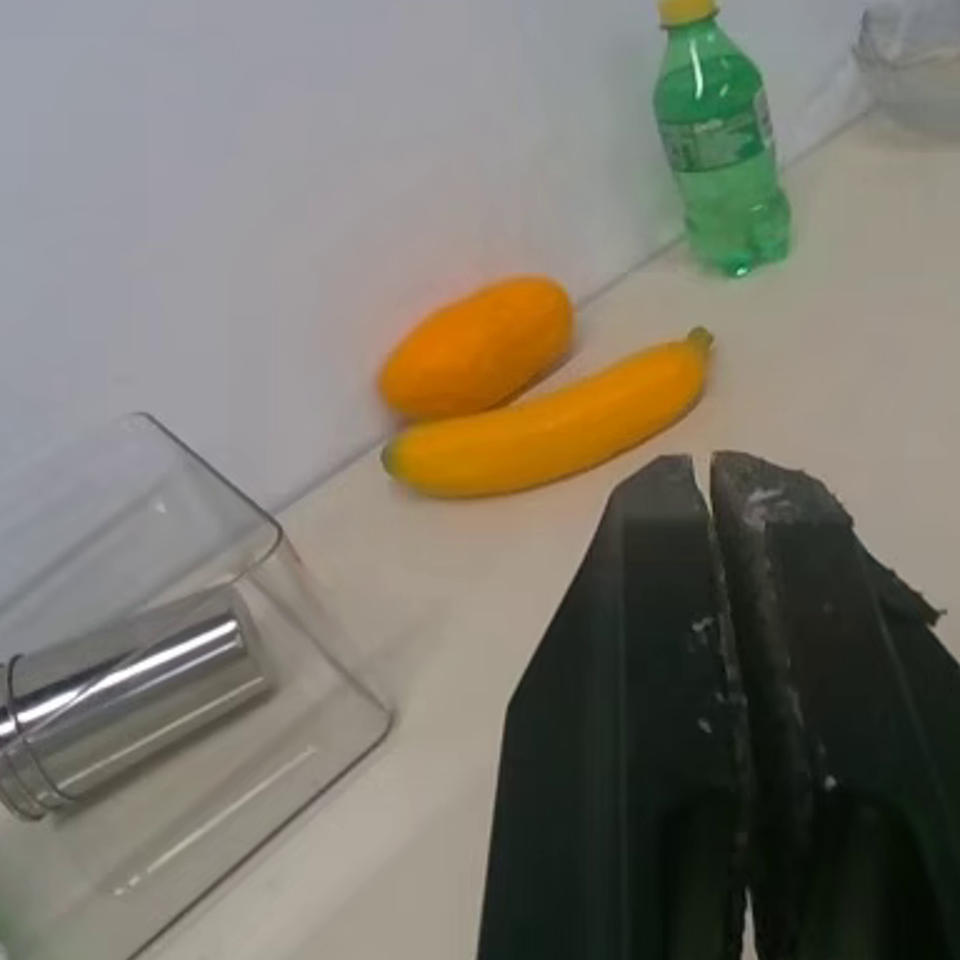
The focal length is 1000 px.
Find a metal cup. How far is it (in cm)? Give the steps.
Location: (68, 716)
Endpoints: (94, 632), (142, 764)
Span in pixels = sqrt((142 - 94)**2 + (764 - 632)**2) = 140 px
Real span ~ 5.4 cm
Depth = focal length * real span / span in pixels = 1000 * 5.4 / 140 = 38.6 cm
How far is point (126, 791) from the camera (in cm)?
37.0
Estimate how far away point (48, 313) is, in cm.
42.1
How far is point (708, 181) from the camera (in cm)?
55.1
